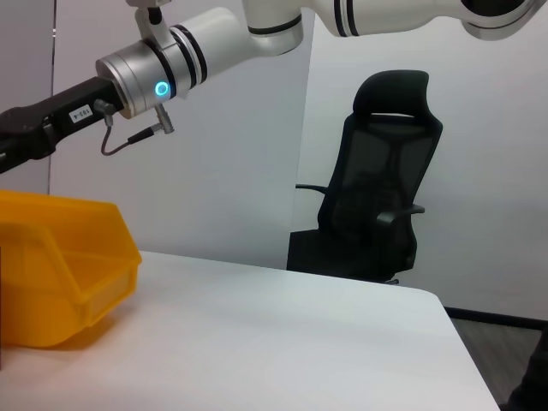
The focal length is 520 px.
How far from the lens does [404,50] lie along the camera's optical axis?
98.00 inches

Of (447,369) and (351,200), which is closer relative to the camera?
(447,369)

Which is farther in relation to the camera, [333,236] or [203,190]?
[333,236]

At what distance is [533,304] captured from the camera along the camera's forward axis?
2.699 meters

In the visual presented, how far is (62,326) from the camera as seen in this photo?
0.467 metres

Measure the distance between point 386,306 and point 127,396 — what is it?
0.380 meters

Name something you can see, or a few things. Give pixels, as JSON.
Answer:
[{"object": "black office chair", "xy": [376, 215]}]

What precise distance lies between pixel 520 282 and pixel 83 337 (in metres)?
2.622

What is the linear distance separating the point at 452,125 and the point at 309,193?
769 millimetres

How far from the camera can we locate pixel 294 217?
9.087 ft

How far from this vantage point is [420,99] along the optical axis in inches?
84.98

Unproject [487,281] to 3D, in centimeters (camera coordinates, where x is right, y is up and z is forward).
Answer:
(112.1, -37.5, 268.8)

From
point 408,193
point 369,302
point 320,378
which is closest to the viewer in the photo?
point 320,378

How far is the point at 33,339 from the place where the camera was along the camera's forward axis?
0.477 m

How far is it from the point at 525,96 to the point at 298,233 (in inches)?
49.02

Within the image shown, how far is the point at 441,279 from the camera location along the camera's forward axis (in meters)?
2.708

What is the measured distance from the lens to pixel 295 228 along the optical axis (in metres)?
2.766

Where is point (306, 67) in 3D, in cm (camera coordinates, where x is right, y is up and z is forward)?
(6.0, 21.9, 81.1)
